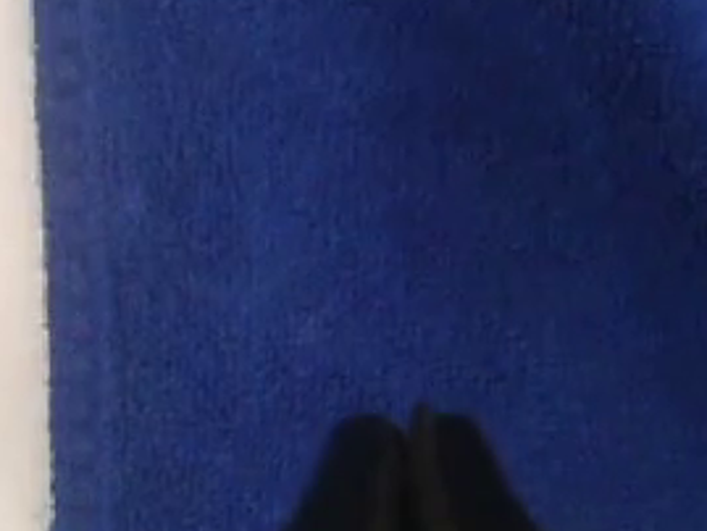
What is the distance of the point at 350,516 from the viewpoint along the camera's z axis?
9.7 centimetres

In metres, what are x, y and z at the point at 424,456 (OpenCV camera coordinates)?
(0.006, 0.015, 0.107)

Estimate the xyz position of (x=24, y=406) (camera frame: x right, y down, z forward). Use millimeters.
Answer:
(-39, 16, 156)

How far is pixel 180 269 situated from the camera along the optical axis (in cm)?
15.4

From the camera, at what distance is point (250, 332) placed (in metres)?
0.155

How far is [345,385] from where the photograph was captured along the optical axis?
156mm

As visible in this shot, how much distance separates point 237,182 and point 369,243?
17mm

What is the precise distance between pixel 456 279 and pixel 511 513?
0.200 feet

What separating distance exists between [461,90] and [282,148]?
23 mm

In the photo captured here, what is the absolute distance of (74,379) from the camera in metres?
0.155

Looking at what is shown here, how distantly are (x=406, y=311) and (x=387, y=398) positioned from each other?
0.011 metres

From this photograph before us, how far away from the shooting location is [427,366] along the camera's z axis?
157 mm

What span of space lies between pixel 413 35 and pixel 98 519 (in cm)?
6.8

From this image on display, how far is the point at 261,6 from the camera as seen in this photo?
153mm

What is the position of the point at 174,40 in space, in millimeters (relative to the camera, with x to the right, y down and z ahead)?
(-21, -27, 153)

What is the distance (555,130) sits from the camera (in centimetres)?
15.6

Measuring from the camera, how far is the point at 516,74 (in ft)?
0.510
